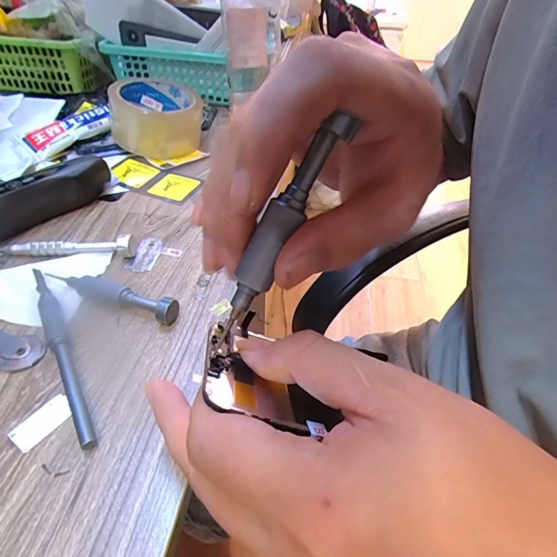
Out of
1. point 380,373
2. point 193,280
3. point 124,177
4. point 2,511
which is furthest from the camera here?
point 124,177

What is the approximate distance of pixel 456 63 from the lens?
12.34 inches

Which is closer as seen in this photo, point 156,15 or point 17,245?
point 17,245

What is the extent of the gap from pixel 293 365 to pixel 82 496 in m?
0.133

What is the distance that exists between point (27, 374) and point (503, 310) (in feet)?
0.977

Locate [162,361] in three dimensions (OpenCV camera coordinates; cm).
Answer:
(-7.4, 5.3, 24.5)

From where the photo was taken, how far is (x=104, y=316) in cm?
26.5

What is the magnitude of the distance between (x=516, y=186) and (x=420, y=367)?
0.639 feet

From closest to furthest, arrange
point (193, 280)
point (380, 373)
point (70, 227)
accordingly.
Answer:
point (380, 373) → point (193, 280) → point (70, 227)

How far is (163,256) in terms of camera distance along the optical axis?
1.043ft

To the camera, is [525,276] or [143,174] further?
[143,174]

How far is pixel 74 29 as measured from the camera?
50.3cm

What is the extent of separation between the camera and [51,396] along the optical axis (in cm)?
22.6

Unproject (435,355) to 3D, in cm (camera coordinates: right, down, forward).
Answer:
(14.3, 7.0, 34.9)

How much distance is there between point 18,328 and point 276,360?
205mm

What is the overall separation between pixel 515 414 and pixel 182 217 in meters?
0.299

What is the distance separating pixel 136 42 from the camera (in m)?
0.499

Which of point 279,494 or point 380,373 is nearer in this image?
point 279,494

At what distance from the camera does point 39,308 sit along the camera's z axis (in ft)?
0.848

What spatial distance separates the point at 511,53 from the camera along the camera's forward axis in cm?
24.3

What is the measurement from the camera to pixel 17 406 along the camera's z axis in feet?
0.720

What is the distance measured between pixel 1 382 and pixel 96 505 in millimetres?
101

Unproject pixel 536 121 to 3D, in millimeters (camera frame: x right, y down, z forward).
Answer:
(152, -92, 226)
